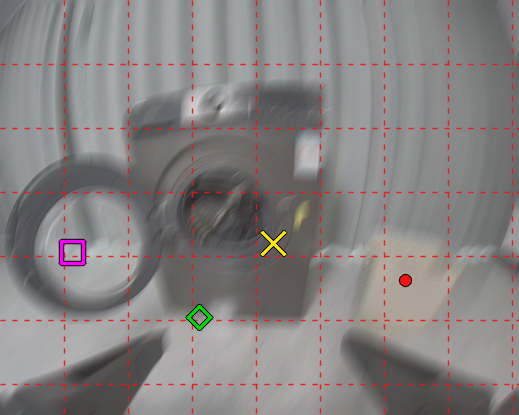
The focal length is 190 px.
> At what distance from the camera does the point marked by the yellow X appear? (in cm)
Roughly 60.8 cm from the viewpoint.
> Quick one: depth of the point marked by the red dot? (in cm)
56.3 cm or so.
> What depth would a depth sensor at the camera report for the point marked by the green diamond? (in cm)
73.6 cm from the camera.
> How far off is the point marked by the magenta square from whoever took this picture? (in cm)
Around 116.7 cm.
